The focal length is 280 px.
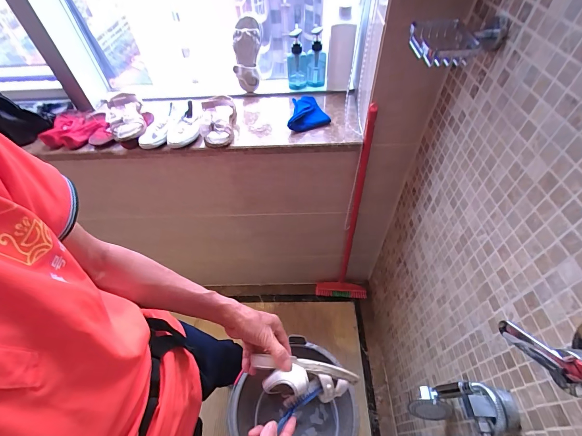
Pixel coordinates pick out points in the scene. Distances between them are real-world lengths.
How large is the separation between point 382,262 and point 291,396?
0.789 m

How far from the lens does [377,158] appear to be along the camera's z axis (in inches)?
32.91

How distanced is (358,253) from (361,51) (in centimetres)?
77.5

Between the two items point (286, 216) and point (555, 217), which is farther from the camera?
point (286, 216)

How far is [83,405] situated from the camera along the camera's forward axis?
9.85 inches

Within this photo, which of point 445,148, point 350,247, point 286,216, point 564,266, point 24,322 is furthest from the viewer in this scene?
point 350,247

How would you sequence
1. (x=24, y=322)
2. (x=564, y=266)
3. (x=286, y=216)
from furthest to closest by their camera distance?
(x=286, y=216) → (x=564, y=266) → (x=24, y=322)

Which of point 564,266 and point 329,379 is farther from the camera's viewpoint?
point 329,379

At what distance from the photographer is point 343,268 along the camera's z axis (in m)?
1.337

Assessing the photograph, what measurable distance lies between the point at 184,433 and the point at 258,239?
2.590 ft

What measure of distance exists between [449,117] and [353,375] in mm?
554

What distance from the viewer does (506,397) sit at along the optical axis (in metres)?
0.461

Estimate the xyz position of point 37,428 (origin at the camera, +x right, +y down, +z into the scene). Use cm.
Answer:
(-18.8, 15.7, 21.2)

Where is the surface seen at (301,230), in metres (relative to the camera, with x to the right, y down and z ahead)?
(0.041, 0.047, 1.102)

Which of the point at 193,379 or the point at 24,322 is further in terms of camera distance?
the point at 193,379

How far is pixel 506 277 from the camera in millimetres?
468

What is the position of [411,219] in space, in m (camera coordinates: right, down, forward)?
(0.359, 0.004, 0.844)

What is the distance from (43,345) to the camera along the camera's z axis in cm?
22.1

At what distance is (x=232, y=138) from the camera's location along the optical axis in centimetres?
76.9

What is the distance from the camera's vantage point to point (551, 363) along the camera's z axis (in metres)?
0.329

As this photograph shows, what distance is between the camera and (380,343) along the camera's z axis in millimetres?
1203

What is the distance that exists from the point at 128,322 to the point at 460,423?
692mm

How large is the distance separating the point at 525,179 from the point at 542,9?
220 millimetres
